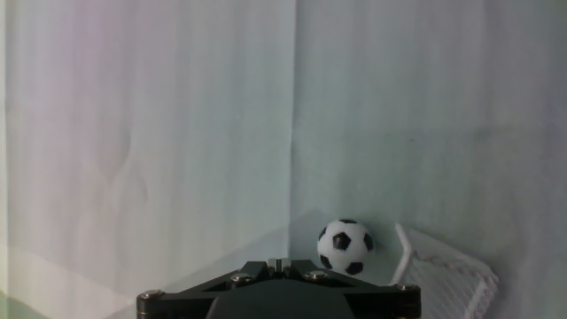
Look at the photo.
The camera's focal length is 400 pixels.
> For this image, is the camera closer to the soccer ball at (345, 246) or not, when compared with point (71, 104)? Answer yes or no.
yes
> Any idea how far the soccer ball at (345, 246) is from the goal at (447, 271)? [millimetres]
approx. 68 millimetres
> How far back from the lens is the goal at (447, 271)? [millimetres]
approx. 247 millimetres
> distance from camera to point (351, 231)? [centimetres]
approx. 23.7 centimetres
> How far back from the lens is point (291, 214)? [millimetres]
approx. 266 millimetres
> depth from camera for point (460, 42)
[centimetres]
approx. 24.6 centimetres
